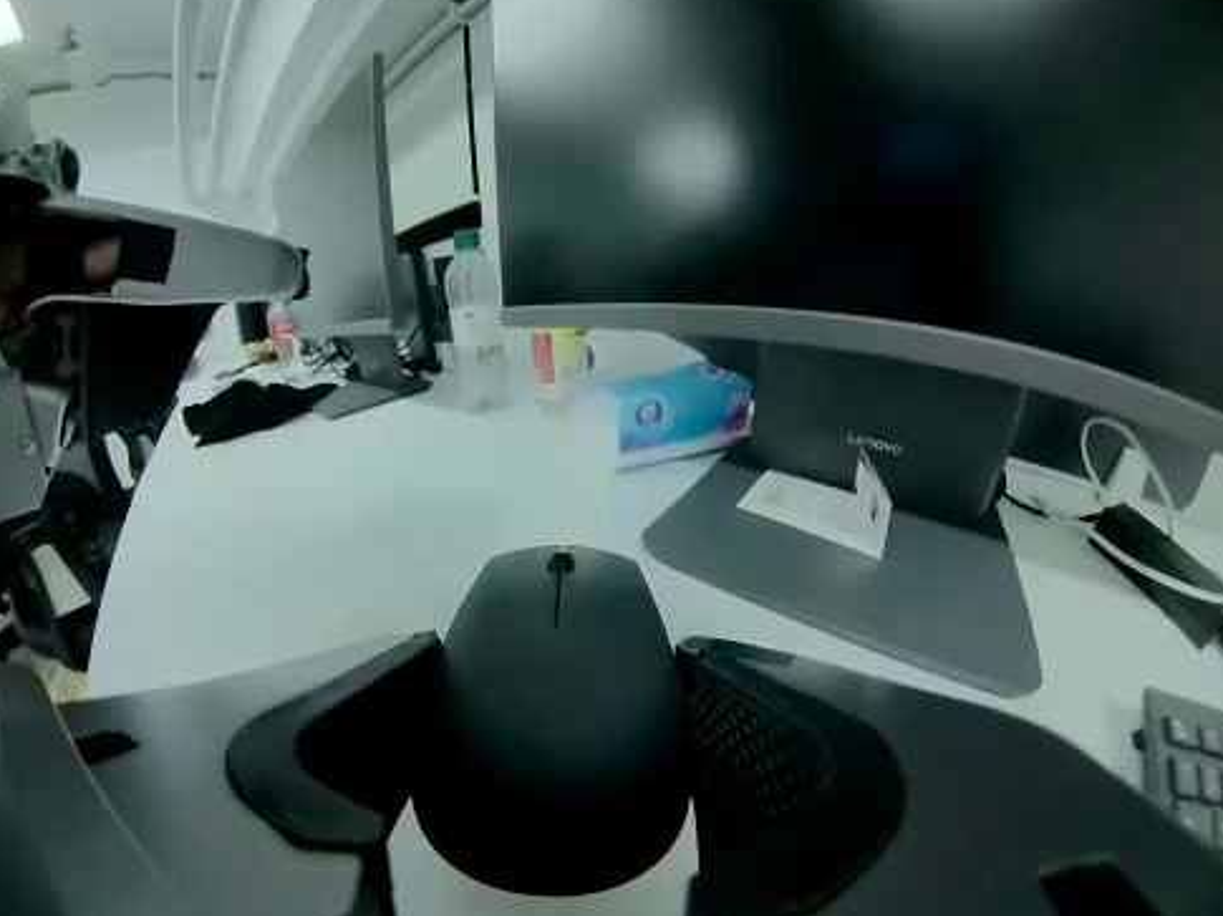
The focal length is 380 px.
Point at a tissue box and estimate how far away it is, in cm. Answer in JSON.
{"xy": [674, 412], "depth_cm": 28.3}
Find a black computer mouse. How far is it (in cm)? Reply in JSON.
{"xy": [550, 786], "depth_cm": 6.7}
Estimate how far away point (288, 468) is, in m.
0.363
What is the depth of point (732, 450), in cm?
29.1
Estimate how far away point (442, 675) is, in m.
0.094
